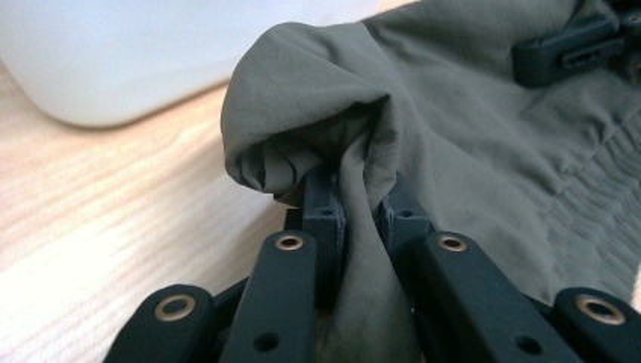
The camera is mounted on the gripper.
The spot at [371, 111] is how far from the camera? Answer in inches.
3.8 in

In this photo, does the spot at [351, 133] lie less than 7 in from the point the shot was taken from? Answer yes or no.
yes

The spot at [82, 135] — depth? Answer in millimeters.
164 mm

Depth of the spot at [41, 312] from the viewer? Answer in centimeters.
11.9 cm

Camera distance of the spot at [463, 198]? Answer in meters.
0.167 m

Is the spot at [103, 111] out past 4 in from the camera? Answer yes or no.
yes

